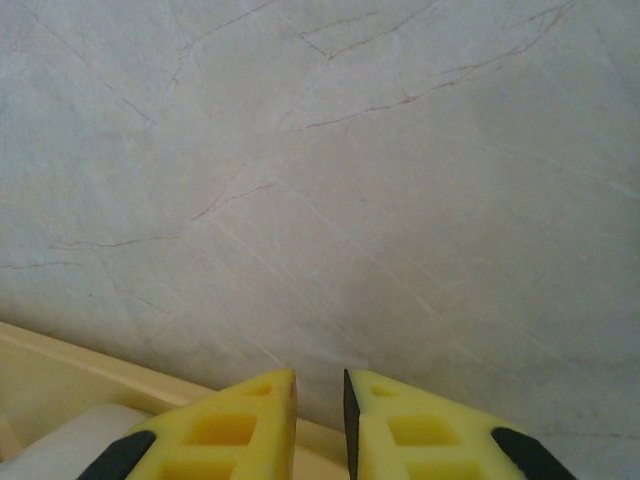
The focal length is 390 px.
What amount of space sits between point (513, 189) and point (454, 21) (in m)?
0.032

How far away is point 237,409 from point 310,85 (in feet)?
0.223

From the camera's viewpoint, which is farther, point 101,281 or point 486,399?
point 101,281

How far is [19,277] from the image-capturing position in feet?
0.570

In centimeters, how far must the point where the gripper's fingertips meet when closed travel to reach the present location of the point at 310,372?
1.5

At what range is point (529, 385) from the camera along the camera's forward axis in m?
0.080

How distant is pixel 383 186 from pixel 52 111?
0.392 ft

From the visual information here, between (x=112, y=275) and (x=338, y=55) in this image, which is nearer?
(x=338, y=55)

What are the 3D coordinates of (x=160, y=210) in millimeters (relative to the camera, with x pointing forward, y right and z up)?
(119, -47, 9)

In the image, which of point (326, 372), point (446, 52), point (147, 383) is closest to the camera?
point (446, 52)

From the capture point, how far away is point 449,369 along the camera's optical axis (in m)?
0.088

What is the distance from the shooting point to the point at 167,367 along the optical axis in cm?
13.8

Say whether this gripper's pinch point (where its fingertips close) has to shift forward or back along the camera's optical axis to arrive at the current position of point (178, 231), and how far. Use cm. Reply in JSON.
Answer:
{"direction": "forward", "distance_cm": 2.5}

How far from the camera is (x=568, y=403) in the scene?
0.077m

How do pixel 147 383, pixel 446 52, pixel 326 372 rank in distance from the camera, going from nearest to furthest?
1. pixel 446 52
2. pixel 326 372
3. pixel 147 383

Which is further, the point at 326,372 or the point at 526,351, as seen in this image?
the point at 326,372

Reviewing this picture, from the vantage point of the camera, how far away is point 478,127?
0.073 meters

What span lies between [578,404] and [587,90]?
5.9 centimetres

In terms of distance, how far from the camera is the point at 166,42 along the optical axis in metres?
0.103

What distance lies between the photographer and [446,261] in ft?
0.269

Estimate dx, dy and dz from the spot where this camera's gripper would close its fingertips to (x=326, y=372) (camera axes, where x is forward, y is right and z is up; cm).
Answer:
(1.2, 0.1, 0.0)

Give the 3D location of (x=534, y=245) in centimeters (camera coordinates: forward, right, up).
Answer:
(7.3, 4.1, -0.1)

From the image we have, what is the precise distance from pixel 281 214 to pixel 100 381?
100 millimetres

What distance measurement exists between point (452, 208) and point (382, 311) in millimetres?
29

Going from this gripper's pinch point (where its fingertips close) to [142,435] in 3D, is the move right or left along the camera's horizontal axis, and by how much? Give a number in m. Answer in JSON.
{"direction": "left", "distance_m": 0.029}

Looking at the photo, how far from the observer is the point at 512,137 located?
71mm

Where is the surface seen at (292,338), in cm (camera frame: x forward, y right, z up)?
(10.7, -0.6, -2.6)
